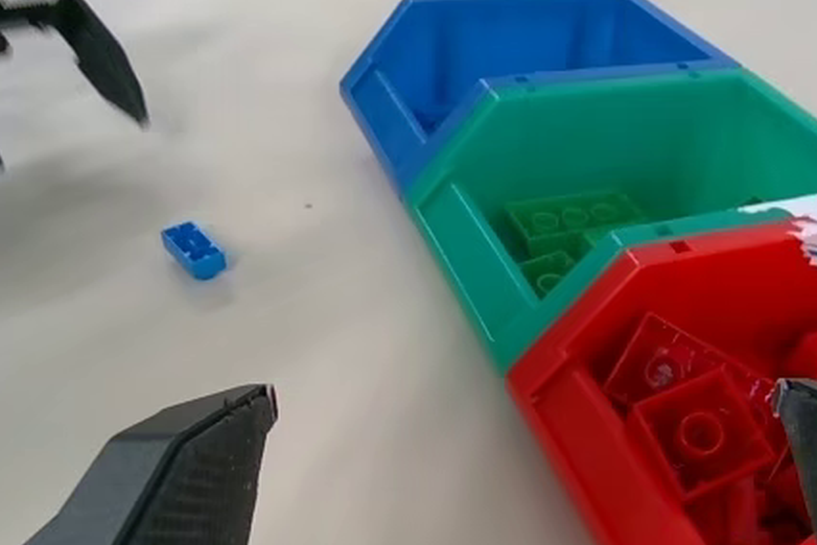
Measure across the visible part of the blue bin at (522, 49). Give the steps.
Physical size: about 17.7 cm
Endpoints: (355, 116), (646, 1)
Size in pixels = sqrt((646 - 355)^2 + (116 - 1)^2) = 313 px
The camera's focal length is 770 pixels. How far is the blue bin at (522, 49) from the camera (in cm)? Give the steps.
Distance from the camera = focal length * physical size / size in pixels = 770 * 17.7 / 313 = 43.5 cm
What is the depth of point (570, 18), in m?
0.44
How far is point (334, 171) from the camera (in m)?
0.41
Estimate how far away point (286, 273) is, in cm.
34.1
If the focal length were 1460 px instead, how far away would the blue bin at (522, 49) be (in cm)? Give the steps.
Distance from the camera = focal length * physical size / size in pixels = 1460 * 17.7 / 313 = 82.6 cm
